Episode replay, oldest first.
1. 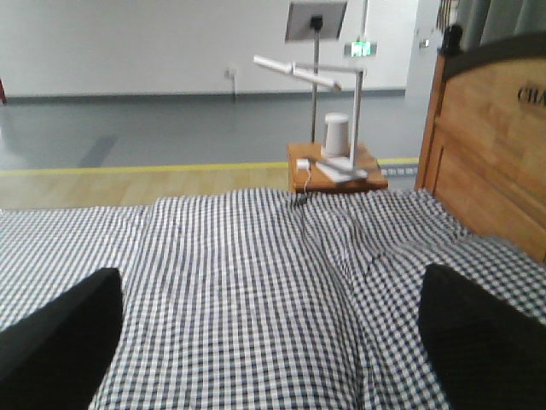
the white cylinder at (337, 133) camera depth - 190.7 cm.
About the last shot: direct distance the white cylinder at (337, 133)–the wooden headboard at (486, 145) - 79.2 cm.
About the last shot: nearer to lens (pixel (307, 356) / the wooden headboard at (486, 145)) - Pixel (307, 356).
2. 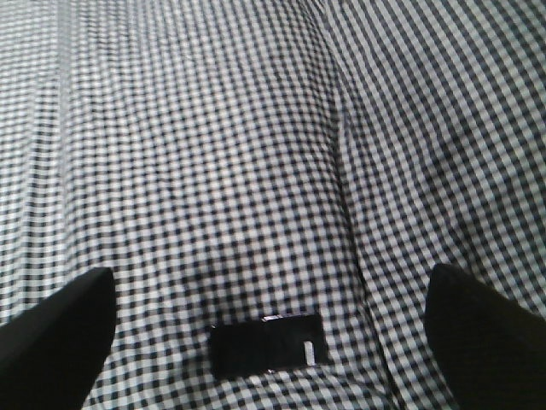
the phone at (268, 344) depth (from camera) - 57.9 cm.
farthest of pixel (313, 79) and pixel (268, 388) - Pixel (313, 79).
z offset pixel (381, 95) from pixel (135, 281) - 16.3 cm.
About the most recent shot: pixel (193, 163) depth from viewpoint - 69.3 cm.
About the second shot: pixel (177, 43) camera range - 79.9 cm.
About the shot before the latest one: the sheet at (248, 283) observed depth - 104.6 cm.
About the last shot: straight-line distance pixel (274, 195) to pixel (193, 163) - 15.1 cm.
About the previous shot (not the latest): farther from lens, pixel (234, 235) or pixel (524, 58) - Pixel (234, 235).
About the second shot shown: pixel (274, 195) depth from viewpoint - 64.6 cm.
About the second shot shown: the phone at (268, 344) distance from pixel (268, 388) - 5.3 cm.
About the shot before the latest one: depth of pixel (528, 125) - 101.8 cm.
